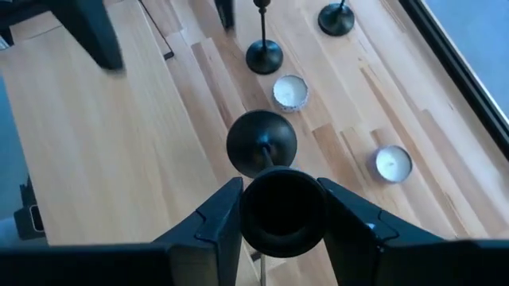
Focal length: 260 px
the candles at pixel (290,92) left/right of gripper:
Right
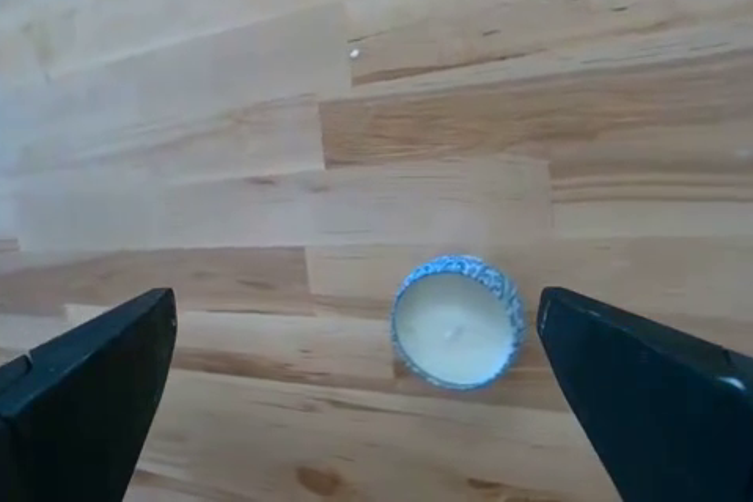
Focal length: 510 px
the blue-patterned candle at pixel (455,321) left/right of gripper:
Right
